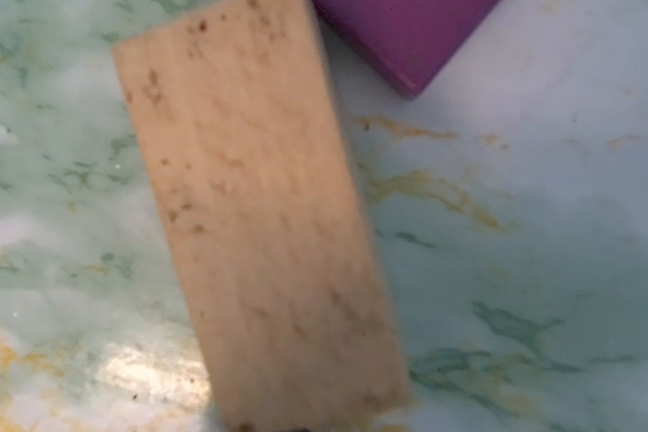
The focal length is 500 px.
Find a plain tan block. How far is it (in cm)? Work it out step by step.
Position in the image: (227, 74)
Opposite edges: (168, 239), (356, 184)
Apparent size = sqrt((356 - 168)^2 + (239 - 184)^2) = 196 px
True size ≈ 3.5 cm
Depth = focal length * true size / apparent size = 500 * 3.5 / 196 = 8.9 cm
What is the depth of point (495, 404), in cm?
10.8
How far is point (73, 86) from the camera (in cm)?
11.7
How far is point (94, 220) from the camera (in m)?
0.12
